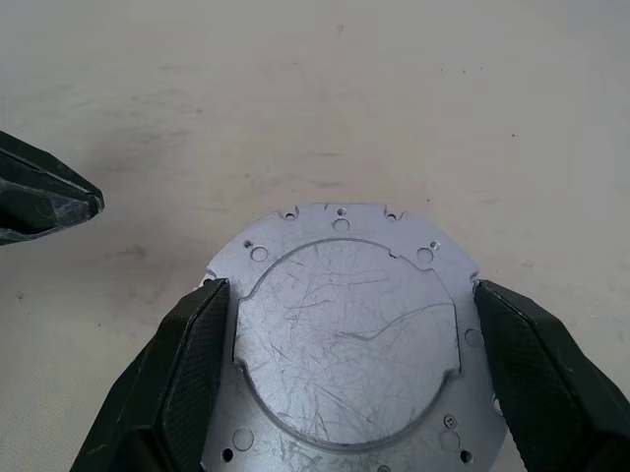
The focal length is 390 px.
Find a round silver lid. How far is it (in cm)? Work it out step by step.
Position in the image: (355, 369)
Endpoints: (227, 337), (481, 338)
Size in the image = √((481 - 227)² + (338 - 337)²) = 254 px
True size ≈ 6.2 cm
Distance = focal length × true size / size in the image = 390 × 6.2 / 254 = 9.5 cm
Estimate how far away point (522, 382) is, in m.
0.076
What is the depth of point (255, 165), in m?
0.189
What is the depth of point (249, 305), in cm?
9.9
